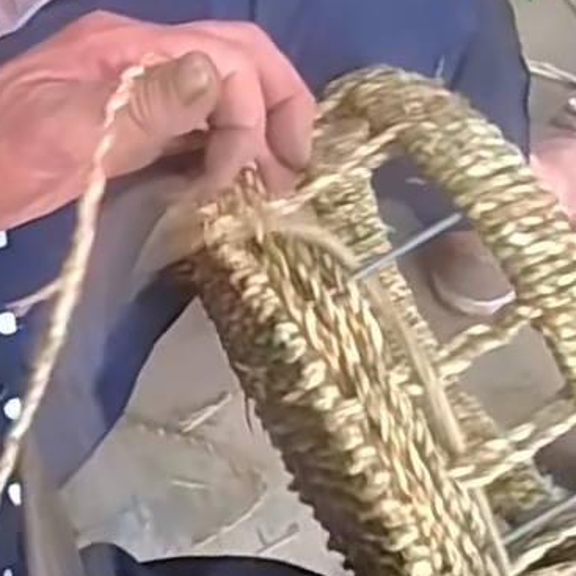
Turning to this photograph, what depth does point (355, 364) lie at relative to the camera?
1.001 ft

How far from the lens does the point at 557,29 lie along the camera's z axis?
86.9cm

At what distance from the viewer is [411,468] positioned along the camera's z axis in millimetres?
307

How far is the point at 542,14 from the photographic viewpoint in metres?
0.874

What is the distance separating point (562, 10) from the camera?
87.5 cm
